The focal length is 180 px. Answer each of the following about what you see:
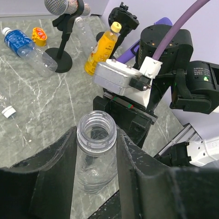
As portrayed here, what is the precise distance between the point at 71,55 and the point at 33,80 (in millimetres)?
201

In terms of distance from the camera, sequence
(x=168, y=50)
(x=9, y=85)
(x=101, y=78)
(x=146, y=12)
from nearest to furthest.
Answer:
(x=101, y=78) → (x=168, y=50) → (x=9, y=85) → (x=146, y=12)

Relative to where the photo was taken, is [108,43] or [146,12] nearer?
[108,43]

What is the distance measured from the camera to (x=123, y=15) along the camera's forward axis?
0.592 meters

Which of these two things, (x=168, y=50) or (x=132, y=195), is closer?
(x=132, y=195)

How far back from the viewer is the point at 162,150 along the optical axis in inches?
26.74

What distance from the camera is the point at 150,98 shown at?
0.882 ft

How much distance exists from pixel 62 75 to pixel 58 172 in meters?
0.595

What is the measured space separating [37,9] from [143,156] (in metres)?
0.824

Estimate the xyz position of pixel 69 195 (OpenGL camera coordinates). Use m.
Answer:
(-0.024, -0.052, -0.106)

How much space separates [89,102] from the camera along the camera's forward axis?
2.086 feet

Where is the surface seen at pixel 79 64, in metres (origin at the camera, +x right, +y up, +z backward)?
(-0.118, 0.179, -0.701)

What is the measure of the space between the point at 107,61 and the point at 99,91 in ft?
1.593

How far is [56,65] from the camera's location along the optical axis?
1.965 ft

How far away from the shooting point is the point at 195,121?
31.97 inches

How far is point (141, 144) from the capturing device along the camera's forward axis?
0.794ft

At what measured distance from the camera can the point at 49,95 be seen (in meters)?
0.576
